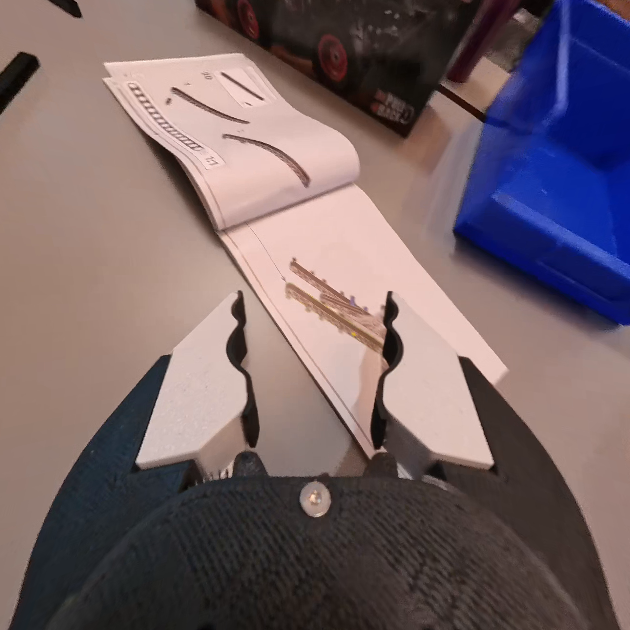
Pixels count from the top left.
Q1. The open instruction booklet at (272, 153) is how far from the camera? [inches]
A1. 7.5 inches from the camera.

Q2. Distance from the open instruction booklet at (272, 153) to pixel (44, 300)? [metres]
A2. Close to 0.165 metres.

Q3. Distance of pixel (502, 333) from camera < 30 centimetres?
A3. yes

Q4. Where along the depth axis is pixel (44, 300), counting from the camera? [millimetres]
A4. About 142 millimetres.

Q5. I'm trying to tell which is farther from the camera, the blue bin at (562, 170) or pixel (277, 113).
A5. The blue bin at (562, 170) is further away.

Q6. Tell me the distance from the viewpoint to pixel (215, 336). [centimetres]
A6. Maybe 9.7 centimetres.

